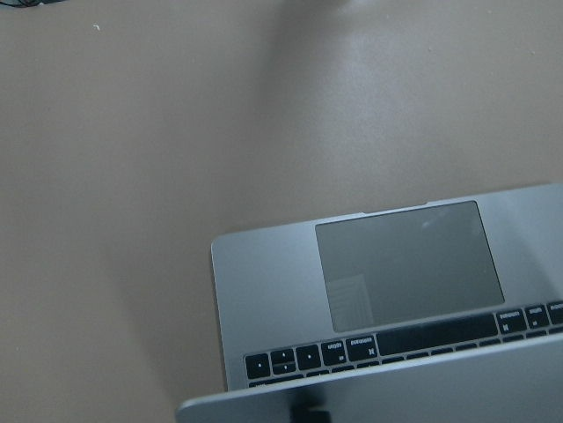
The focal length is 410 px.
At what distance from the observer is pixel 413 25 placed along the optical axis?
15.33 inches

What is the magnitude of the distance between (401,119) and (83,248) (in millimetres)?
292

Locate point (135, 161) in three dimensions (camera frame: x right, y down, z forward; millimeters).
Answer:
(-125, -44, 349)

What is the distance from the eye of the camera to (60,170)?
34.6 centimetres

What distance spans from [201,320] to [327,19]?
29.6 cm

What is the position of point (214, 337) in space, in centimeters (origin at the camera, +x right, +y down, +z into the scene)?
(-5.2, 9.6, 31.6)

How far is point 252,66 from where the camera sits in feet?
1.227

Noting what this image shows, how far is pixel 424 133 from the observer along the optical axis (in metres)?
0.362

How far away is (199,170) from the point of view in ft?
1.144

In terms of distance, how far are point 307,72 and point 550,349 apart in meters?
0.291

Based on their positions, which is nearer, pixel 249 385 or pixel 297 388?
pixel 297 388

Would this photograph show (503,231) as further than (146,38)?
No

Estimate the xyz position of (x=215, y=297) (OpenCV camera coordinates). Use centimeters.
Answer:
(-5.3, 6.6, 32.3)

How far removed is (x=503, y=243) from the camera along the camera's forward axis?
0.331 metres

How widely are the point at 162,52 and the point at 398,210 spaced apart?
10.01 inches

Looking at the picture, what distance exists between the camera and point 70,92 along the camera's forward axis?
364mm

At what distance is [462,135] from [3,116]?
404mm

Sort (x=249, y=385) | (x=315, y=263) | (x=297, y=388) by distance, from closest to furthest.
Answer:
(x=297, y=388) → (x=249, y=385) → (x=315, y=263)

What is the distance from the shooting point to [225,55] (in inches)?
14.82

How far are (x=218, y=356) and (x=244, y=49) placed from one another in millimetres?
269

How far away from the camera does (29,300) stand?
0.319 m

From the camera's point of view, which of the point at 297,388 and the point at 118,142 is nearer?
the point at 297,388

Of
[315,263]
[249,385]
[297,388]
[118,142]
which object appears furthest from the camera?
[118,142]
